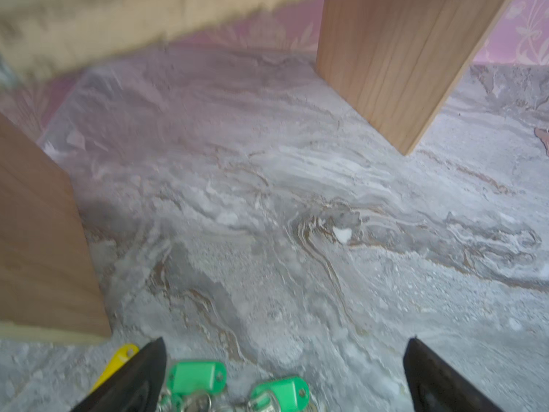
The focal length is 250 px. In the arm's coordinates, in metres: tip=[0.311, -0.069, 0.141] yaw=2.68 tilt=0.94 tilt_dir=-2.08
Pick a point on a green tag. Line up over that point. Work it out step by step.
Green tag: pixel (290, 389)
Spot straight below the gripper: (270, 351)
Offset right in the picture ≈ 0.016 m
Offset up in the picture ≈ -0.026 m
Picture right, in the arm's axes = (cos(yaw), sin(yaw)) = (cos(2.68), sin(2.68)) = (-0.895, 0.445)
Picture up, in the arm's axes = (-sin(yaw), cos(yaw)) = (-0.445, -0.895)
Move = offset right * picture right + offset up * picture up = 0.016 * (-0.895, 0.445) + (-0.026) * (-0.445, -0.895) = (-0.003, 0.030) m
Goal = tip + move = (0.311, -0.069) + (-0.003, 0.030) = (0.308, -0.039) m
Length of the move = sqrt((-0.003)^2 + 0.030^2) = 0.030 m
Lined up already (within 0.02 m)? 0.030 >= 0.02, so no
